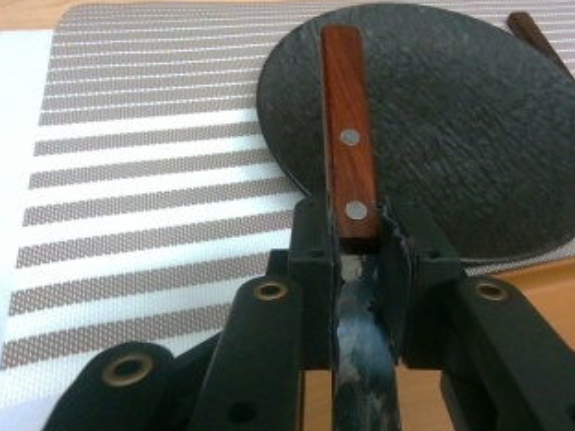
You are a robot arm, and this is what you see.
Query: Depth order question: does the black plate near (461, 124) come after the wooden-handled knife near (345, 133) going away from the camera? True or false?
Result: true
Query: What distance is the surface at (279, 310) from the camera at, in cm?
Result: 6.8 centimeters
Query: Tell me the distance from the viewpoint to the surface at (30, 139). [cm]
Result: 23.6 centimeters
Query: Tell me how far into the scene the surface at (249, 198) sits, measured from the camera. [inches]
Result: 8.6 inches
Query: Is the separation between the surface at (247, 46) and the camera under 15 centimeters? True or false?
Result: false
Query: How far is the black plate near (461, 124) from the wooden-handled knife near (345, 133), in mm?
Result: 159 millimeters
